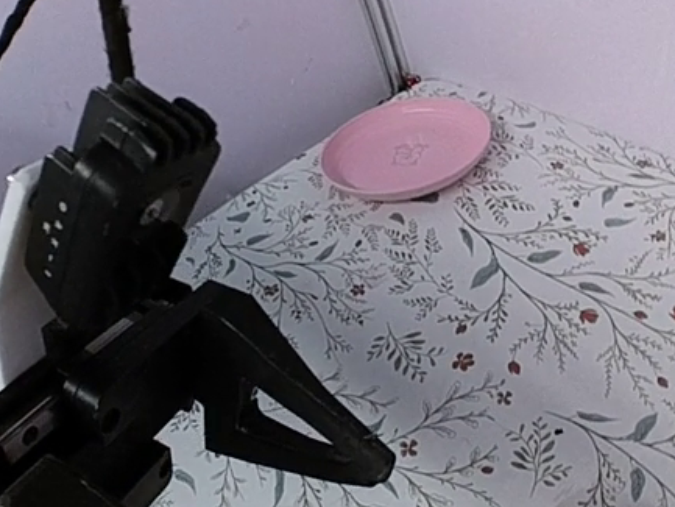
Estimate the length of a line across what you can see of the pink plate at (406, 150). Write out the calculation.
Real size ≈ 19.2 cm
Opposite edges: (326, 175), (489, 121)
Size in the image = √((489 − 326)² + (175 − 121)²) = 172 px
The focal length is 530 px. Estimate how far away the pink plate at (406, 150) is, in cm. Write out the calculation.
Depth = focal length × real size ÷ size in the image = 530 × 19.2 ÷ 172 = 59.2 cm
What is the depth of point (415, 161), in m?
0.573
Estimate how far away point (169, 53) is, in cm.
59.1
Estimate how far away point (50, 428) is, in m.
0.134
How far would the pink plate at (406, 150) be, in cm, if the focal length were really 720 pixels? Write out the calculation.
Depth = focal length × real size ÷ size in the image = 720 × 19.2 ÷ 172 = 80.4 cm
